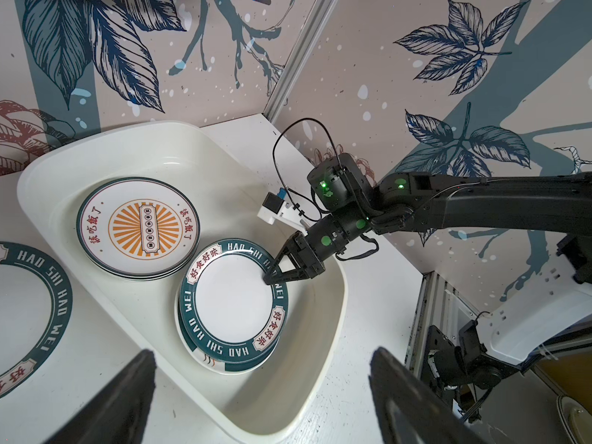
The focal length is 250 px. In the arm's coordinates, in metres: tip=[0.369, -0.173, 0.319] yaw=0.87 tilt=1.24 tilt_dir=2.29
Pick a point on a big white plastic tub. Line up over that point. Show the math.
Big white plastic tub: at (255, 404)
Where the gripper would land: (158, 430)
Offset right in the image ≈ 0.123 m
Offset up in the image ≈ 0.029 m
Image right, in the arm's axes = (cos(yaw), sin(yaw)) = (cos(0.87), sin(0.87)) = (0.645, 0.764)
Image up, in the arm's axes = (-sin(yaw), cos(yaw)) = (-0.764, 0.645)
Move = offset right × image right + offset up × image up = 0.123 × (0.645, 0.764) + 0.029 × (-0.764, 0.645) = (0.057, 0.113) m
Goal = tip + move = (0.369, -0.173) + (0.057, 0.113) = (0.426, -0.060) m
Length of the move = √(0.057² + 0.113²) = 0.127 m
Lined up before moving (within 0.02 m)? 0.127 ≥ 0.02, so no
